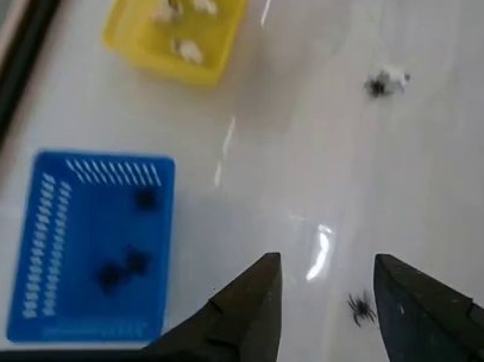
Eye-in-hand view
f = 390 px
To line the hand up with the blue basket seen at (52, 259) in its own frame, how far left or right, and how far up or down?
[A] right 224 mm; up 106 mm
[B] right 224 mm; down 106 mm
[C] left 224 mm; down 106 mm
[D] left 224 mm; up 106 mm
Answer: [C] left 224 mm; down 106 mm
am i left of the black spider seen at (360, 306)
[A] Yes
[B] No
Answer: [A] Yes
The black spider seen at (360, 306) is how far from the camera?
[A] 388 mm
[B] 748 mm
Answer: [A] 388 mm
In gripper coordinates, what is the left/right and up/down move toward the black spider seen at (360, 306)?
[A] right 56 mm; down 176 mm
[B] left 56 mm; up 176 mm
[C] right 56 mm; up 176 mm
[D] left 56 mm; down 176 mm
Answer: [A] right 56 mm; down 176 mm
